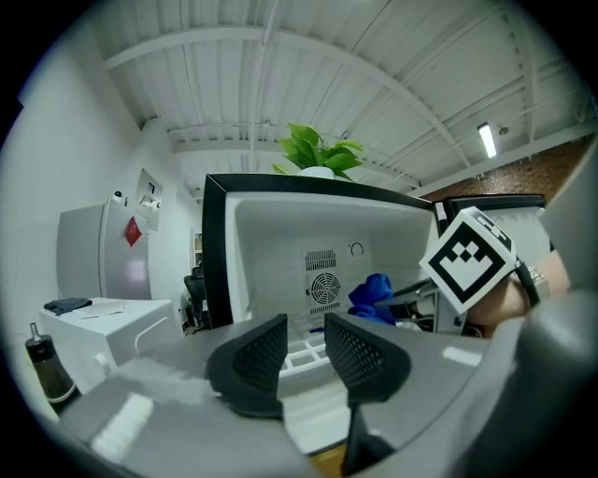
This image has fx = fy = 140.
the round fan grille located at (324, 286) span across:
7.8 cm.
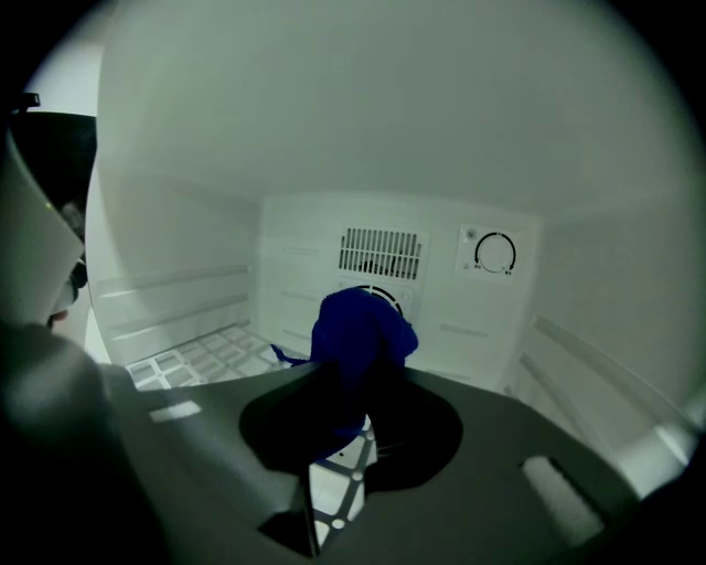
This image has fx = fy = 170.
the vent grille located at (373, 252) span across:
4.8 cm.
